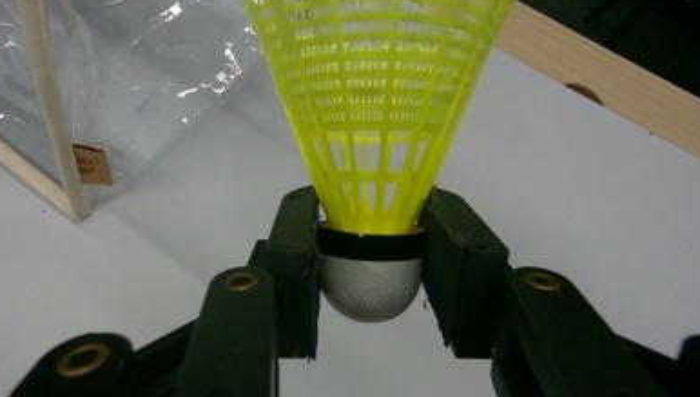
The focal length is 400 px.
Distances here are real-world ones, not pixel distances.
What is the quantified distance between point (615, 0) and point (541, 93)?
3.502 ft

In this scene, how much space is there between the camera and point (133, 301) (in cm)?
24.5

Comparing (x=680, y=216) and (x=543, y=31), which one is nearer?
(x=680, y=216)

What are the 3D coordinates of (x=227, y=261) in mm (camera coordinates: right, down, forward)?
(-82, 42, 260)

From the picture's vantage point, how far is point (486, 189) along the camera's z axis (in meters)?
0.298

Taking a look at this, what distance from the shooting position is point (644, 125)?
0.359 meters

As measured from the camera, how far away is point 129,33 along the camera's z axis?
0.319 metres

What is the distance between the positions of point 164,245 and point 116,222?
0.038 meters

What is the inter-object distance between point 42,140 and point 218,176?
0.131m

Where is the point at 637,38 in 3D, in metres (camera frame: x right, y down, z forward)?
(0.888, -0.494, 1.238)

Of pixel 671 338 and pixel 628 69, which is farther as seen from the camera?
pixel 628 69

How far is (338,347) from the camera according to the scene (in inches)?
9.74

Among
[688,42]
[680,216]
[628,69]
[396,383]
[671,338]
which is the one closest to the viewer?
[396,383]

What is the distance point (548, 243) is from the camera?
286 mm

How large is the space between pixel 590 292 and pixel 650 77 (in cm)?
24.3

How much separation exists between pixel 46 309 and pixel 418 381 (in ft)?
0.772

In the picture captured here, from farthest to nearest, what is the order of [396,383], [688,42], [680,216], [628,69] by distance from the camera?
[688,42] → [628,69] → [680,216] → [396,383]

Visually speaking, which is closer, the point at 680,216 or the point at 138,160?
the point at 138,160

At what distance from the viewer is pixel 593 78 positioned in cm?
37.6

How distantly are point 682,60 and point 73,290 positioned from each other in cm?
161.1

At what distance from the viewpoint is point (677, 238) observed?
296 millimetres

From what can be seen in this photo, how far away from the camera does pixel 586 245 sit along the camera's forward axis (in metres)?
0.288

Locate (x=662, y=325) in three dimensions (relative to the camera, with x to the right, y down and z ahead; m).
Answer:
(0.210, 0.086, 0.272)
